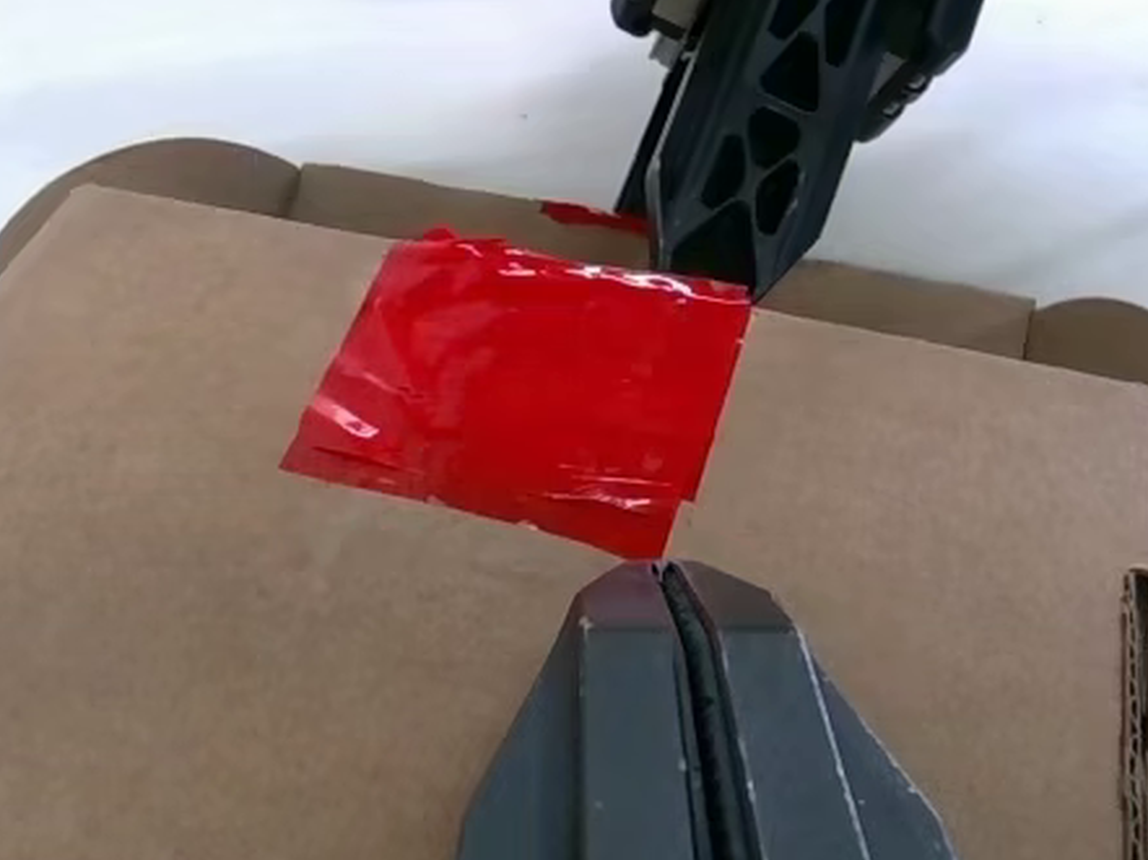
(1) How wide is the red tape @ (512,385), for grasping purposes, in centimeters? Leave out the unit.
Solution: 4.5
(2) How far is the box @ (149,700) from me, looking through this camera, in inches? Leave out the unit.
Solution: 3.9
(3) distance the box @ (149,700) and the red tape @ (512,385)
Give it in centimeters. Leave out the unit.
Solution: 5.2
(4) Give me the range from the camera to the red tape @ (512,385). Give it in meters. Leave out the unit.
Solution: 0.119
